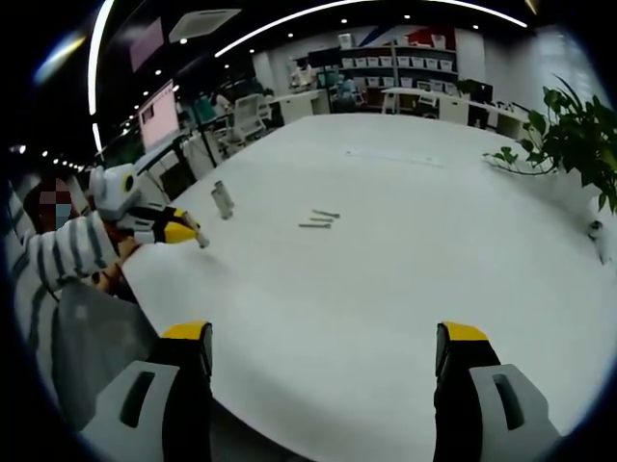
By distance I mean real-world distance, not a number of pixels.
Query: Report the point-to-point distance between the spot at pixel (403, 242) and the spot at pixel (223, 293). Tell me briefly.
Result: They're about 10.4 inches apart.
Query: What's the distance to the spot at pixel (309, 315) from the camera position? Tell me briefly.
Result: 8.5 inches, roughly.
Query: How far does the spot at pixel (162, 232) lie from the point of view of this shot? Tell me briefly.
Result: Around 8.6 inches.
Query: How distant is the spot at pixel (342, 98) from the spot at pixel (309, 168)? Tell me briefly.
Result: I get 155.3 inches.
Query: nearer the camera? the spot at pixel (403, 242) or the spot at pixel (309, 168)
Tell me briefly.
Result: It looks like the spot at pixel (403, 242) is nearer.
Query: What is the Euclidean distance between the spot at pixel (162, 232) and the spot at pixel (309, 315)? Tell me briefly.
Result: Just about 8.8 inches.
